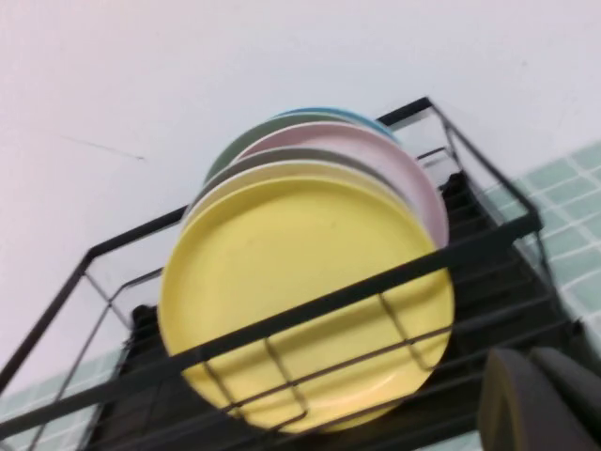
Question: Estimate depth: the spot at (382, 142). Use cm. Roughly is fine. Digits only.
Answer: 39

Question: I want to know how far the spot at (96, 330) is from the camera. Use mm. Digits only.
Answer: 618

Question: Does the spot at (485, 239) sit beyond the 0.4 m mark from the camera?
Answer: no

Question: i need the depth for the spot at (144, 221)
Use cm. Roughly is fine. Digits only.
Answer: 57

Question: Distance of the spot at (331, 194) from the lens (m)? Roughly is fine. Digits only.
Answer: 0.35

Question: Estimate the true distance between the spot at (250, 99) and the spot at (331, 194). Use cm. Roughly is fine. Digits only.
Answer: 21

